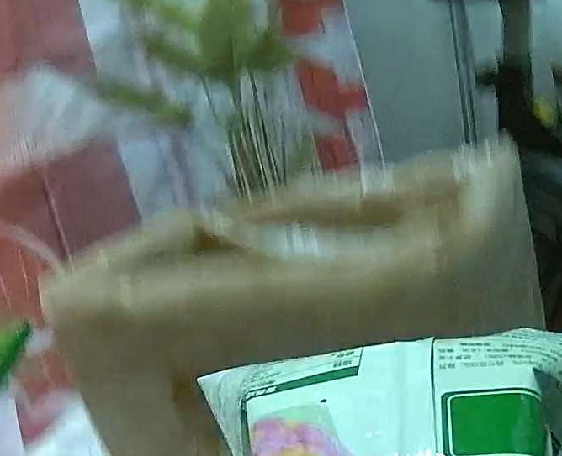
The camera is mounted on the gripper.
Is the surface at (400, 387) or is the surface at (261, 113) the farther one from the camera?
the surface at (261, 113)
What distance separates the surface at (538, 155) from the camera?
102.2 centimeters
Depth ordering question: the surface at (298, 141) in front of the surface at (499, 324) relative to the camera? True or false?
false
Any idea how far the surface at (499, 324) is from the surface at (538, 155)?
80.7 centimeters
For this image, determine the depth of the surface at (495, 91).
105.3 centimeters
